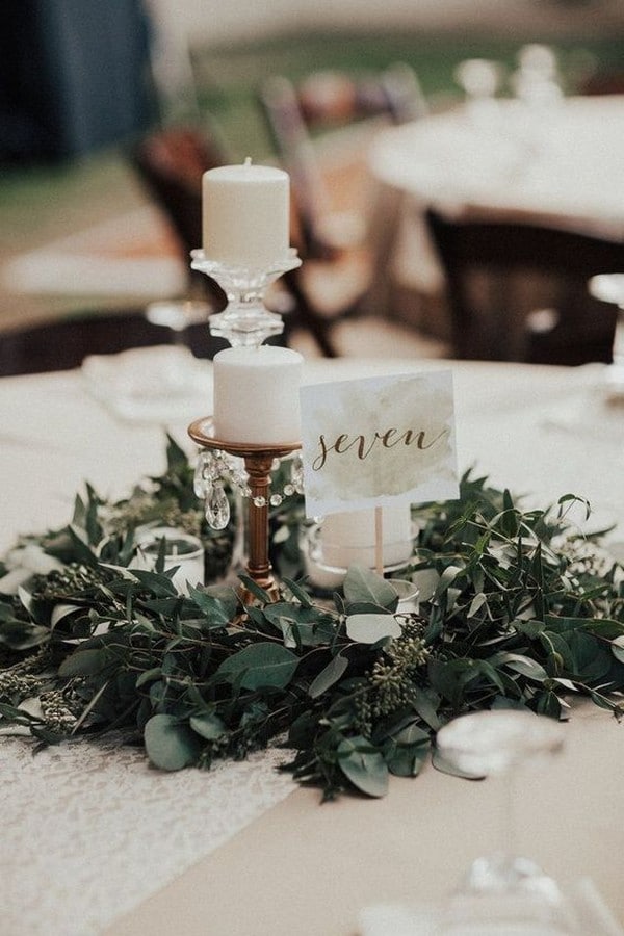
**Question:** How far do you reckon the table number card @ (378, 442) is from the glass votive holder @ (355, 555)?
**Answer:** The distance is about 16 cm.

**Question:** How far away does the gold candlestick stand sit from the point where this was shot?
**Answer:** About 170 cm from the camera.

**Question:** Taking 70 cm as the threshold, is the table number card beyond it from the camera? True or false?
**Answer:** true

**Question:** From where this photo was taken, how far away is the white pillar candle @ (245, 214)?
**Answer:** Depth: 167 cm.

